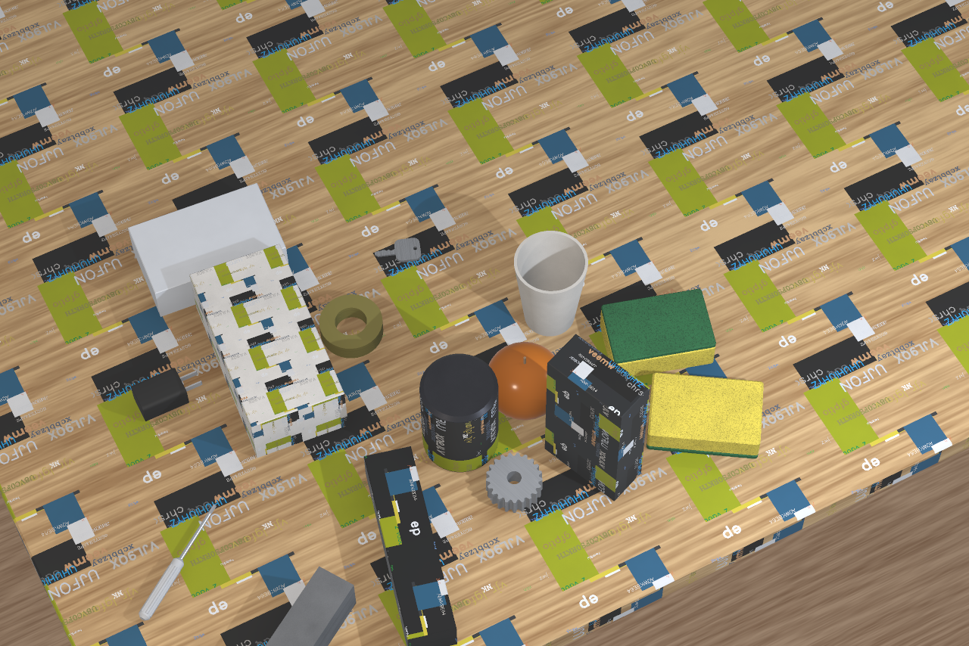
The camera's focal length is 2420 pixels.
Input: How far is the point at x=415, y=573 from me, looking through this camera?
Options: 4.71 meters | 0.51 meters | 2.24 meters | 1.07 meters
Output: 2.24 meters
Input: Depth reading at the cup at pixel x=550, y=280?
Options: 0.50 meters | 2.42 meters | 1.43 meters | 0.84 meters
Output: 2.42 meters
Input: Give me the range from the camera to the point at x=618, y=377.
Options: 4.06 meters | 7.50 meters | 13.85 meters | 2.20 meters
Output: 2.20 meters
